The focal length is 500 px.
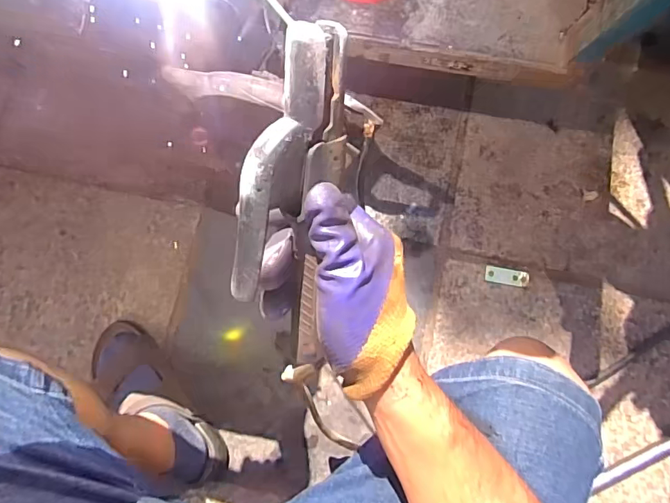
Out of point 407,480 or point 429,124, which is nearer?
point 407,480

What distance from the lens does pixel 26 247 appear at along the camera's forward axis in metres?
0.886

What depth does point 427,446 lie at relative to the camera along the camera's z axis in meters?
0.335

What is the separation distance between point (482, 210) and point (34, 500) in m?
0.689

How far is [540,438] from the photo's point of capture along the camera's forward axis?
0.427 metres

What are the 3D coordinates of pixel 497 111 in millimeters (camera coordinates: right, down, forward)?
(298, -258, 868)

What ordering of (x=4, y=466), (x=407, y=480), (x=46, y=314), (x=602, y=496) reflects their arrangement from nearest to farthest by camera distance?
(x=407, y=480) < (x=4, y=466) < (x=602, y=496) < (x=46, y=314)

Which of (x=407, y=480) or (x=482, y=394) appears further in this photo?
(x=482, y=394)

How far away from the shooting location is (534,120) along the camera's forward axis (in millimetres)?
835

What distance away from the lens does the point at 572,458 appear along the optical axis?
430 mm

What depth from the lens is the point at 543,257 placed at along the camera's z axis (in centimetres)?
81.4

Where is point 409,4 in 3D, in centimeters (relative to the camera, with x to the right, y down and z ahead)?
(9.6, -31.7, 60.1)

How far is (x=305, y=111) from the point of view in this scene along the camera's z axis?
26.7 cm

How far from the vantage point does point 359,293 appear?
305 millimetres

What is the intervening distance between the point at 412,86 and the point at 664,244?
510 mm

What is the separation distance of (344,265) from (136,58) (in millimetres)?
729

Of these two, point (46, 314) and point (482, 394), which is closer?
point (482, 394)

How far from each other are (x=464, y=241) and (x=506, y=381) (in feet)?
1.320

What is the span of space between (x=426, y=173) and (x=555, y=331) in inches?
13.15

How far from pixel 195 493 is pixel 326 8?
2.396 feet

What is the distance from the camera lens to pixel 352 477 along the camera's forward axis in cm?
48.4

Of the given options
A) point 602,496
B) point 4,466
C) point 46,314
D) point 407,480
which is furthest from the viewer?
point 46,314

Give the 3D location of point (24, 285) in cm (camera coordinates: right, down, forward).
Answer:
(-51.4, 5.2, 87.6)
